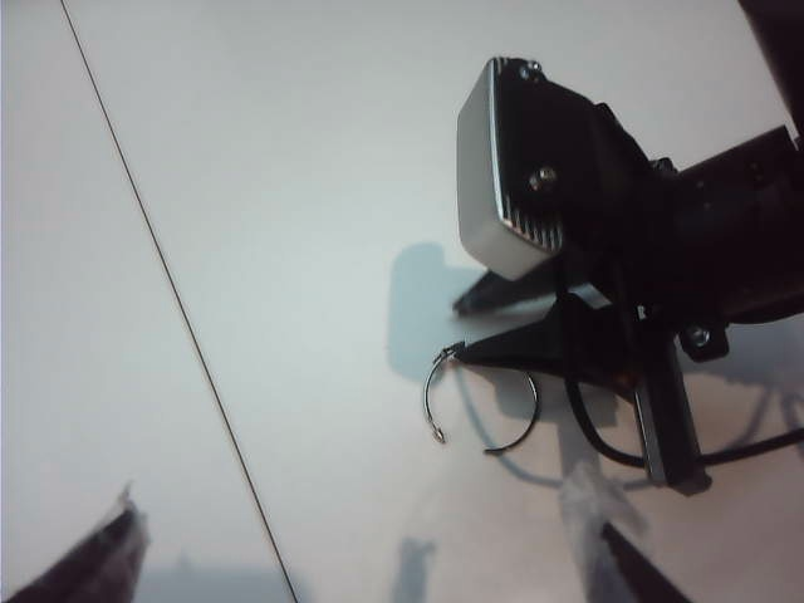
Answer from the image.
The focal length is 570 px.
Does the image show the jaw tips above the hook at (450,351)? No.
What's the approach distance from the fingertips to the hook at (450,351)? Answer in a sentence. In the gripper's forward direction, the gap from the tips to the hook at (450,351) measures 0.170 m.
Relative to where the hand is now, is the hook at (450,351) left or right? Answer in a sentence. The hook at (450,351) lies to the gripper's right.
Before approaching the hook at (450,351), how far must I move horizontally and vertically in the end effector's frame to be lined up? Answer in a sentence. The alignment correction needed for the hook at (450,351) in gripper coordinates is 0.026 m right and 0.078 m down.
